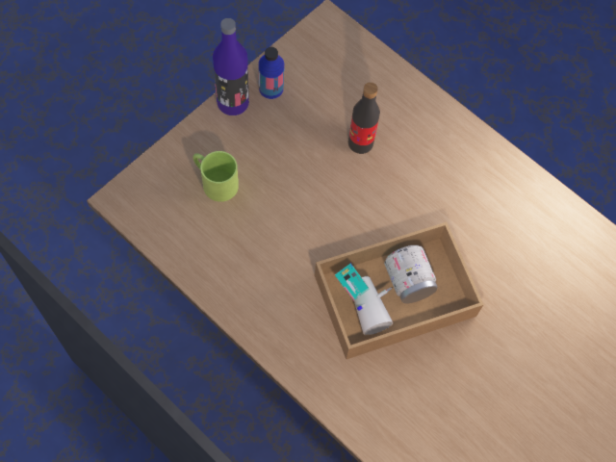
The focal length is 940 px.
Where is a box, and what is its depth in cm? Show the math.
Location: (351, 282)
Edge pixels: (343, 270), (361, 294)
Apparent size = √((361 − 343)² + (294 − 270)²) = 30 px
Physical size ≈ 6.4 cm
Distance = focal length × physical size ÷ apparent size = 940 × 6.4 ÷ 30 = 200.5 cm
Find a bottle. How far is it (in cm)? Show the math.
Location: (231, 71)
Edge pixels: (214, 68), (248, 65)
Apparent size = √((248 − 214)² + (68 − 65)²) = 34 px
Physical size ≈ 7.3 cm
Distance = focal length × physical size ÷ apparent size = 940 × 7.3 ÷ 34 = 201.8 cm
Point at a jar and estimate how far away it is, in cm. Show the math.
Location: (411, 273)
Edge pixels: (400, 249), (422, 300)
Apparent size = √((422 − 400)² + (300 − 249)²) = 56 px
Physical size ≈ 12.0 cm
Distance = focal length × physical size ÷ apparent size = 940 × 12.0 ÷ 56 = 201.4 cm
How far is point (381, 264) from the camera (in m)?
2.06
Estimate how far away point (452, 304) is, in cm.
203.0
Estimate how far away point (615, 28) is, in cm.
328.0
